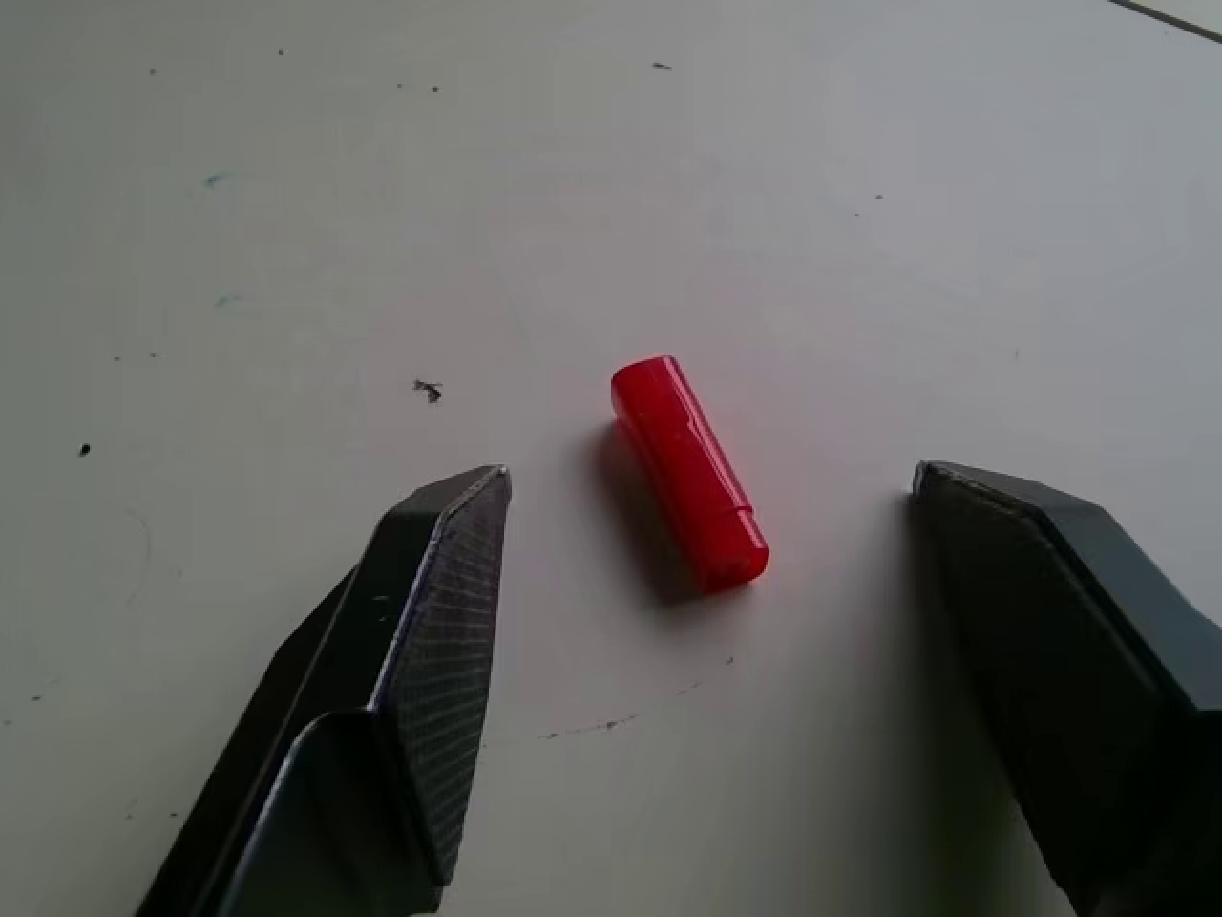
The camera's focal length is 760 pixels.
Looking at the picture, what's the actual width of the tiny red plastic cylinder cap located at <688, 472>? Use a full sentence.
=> The width of the tiny red plastic cylinder cap located at <688, 472> is 1.0 cm.
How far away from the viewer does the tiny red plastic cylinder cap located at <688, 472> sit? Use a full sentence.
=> The z-distance from the camera to the tiny red plastic cylinder cap located at <688, 472> is 9.7 cm.
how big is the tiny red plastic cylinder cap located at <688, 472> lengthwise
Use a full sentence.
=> Judging from the image, the tiny red plastic cylinder cap located at <688, 472> is about 3.3 cm long.
